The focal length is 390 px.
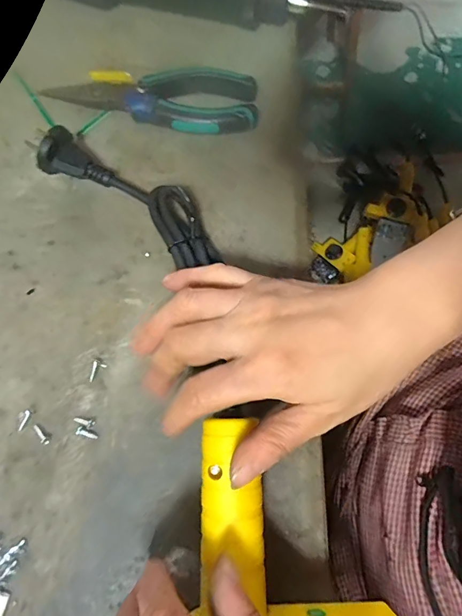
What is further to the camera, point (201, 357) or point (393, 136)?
point (393, 136)

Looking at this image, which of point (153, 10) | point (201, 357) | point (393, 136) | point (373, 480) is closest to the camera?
point (201, 357)

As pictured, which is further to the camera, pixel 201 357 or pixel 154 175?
pixel 154 175

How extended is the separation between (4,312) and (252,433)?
0.187m

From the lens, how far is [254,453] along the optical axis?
18.4cm

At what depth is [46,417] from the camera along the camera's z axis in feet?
0.793

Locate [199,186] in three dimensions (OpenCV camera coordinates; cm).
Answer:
(-2.3, -9.0, 28.7)

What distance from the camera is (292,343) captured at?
7.09 inches

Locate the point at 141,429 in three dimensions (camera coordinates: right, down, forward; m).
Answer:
(-0.056, 0.076, 0.242)

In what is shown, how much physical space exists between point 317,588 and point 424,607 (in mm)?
138

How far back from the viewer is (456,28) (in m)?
1.385

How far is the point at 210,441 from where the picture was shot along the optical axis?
204 millimetres

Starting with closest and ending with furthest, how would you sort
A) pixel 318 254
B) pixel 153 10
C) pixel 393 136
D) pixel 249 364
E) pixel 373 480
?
pixel 249 364, pixel 153 10, pixel 373 480, pixel 318 254, pixel 393 136

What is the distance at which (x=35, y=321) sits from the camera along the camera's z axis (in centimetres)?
25.8

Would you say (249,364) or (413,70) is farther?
(413,70)

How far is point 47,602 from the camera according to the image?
21.6 centimetres

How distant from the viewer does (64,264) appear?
26.8 cm

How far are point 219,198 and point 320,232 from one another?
3.125 feet

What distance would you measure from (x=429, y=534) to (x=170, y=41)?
1.470 feet

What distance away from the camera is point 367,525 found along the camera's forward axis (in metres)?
0.357

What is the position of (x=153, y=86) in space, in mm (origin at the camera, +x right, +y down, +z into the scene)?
(-58, -166, 289)

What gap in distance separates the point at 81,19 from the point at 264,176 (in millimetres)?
210

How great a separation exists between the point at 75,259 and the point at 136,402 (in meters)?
0.109
